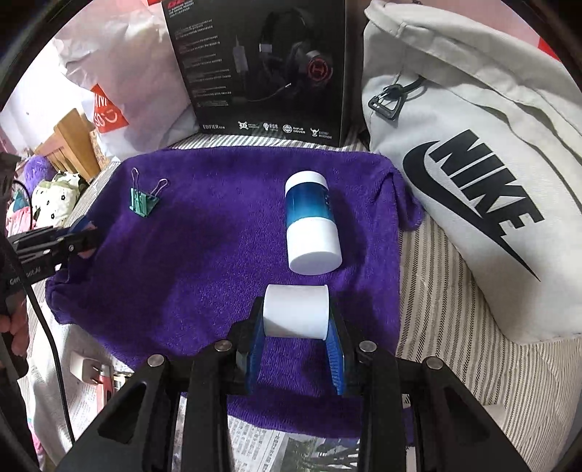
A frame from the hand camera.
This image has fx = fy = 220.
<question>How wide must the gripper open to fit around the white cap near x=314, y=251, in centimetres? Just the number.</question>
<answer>3.3</answer>
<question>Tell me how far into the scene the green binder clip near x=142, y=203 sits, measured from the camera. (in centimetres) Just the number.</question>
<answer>20.1</answer>
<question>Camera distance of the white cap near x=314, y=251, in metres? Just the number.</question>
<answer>0.135</answer>
